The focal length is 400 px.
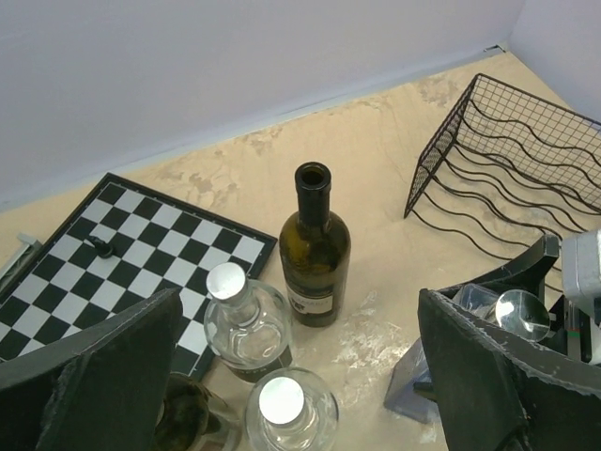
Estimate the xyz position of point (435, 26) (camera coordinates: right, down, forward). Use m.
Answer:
(0.258, -0.380, 0.758)

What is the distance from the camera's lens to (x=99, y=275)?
1.924ft

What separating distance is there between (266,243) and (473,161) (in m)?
0.393

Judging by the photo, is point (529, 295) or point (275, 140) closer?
point (529, 295)

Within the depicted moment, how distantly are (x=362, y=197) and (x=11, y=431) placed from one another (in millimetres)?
621

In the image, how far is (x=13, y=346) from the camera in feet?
1.769

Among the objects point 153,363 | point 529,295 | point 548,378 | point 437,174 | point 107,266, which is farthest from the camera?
point 437,174

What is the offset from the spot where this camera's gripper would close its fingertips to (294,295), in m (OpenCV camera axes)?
(-0.006, 0.056, 0.322)

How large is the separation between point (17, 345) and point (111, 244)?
17.1 cm

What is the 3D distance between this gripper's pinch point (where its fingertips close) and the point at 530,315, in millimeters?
208

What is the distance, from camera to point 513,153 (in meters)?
0.700

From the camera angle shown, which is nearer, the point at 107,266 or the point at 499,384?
the point at 499,384

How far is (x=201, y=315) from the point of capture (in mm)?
549

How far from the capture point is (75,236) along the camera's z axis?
0.623 m

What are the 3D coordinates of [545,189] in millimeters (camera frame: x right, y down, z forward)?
(413, -61, 658)

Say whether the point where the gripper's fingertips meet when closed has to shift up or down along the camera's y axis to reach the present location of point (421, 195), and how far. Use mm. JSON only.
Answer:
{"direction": "up", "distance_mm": 75}

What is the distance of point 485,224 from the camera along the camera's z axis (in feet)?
2.062

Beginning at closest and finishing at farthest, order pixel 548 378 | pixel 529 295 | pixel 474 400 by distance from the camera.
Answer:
pixel 548 378 < pixel 474 400 < pixel 529 295

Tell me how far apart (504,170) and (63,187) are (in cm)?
75.4

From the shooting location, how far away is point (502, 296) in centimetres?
27.5

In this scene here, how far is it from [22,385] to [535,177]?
0.759 meters

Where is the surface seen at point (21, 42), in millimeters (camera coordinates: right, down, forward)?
(-351, -230, 523)

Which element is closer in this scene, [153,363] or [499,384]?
[499,384]

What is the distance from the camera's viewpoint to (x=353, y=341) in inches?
21.36

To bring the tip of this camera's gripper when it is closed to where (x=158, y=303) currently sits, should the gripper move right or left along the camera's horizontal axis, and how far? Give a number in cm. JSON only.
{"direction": "left", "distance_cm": 4.4}

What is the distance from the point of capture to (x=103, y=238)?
61.9cm

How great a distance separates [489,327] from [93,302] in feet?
1.893
